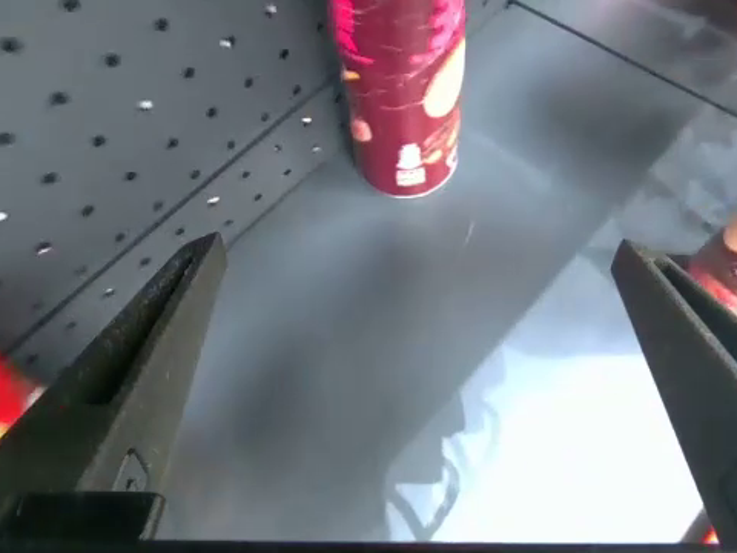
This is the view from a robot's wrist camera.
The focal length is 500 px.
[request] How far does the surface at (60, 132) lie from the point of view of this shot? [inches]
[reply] Approx. 7.1 in.
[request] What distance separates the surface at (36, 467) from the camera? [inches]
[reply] Approx. 2.6 in.
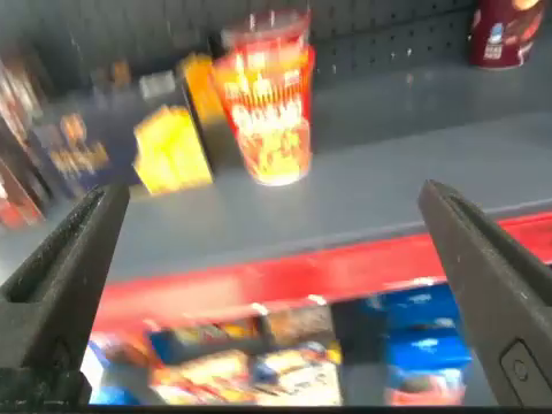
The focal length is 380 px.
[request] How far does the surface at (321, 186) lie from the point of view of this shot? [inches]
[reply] Approx. 13.4 in.
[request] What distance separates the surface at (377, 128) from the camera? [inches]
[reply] Approx. 15.7 in.
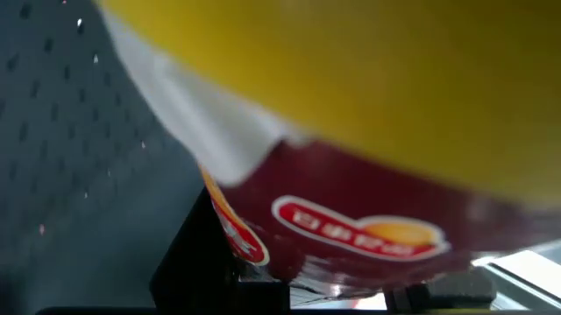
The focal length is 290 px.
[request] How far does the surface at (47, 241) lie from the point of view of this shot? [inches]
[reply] Approx. 10.2 in.
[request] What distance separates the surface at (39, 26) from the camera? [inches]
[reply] Approx. 6.8 in.
